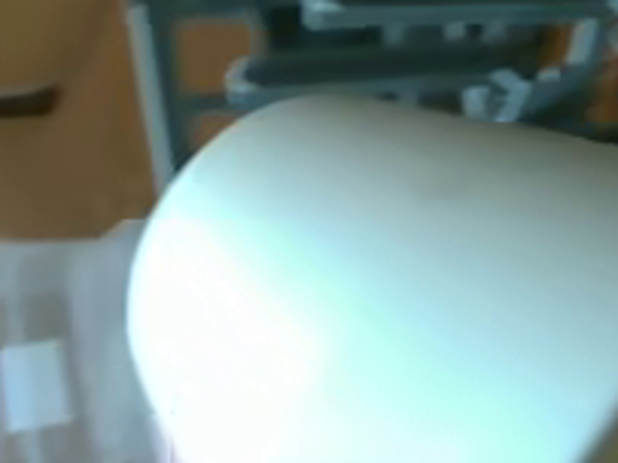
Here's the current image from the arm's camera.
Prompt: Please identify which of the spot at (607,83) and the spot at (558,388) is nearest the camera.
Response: the spot at (558,388)

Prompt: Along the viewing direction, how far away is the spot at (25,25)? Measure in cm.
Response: about 83.8 centimeters

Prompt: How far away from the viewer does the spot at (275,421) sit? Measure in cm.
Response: about 9.7 centimeters

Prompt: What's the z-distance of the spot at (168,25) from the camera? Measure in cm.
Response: about 30.5 centimeters

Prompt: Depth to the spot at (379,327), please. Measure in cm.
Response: about 9.1 centimeters

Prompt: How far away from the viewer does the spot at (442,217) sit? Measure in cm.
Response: about 9.5 centimeters

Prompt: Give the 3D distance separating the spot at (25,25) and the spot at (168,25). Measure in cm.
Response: about 57.8 centimeters

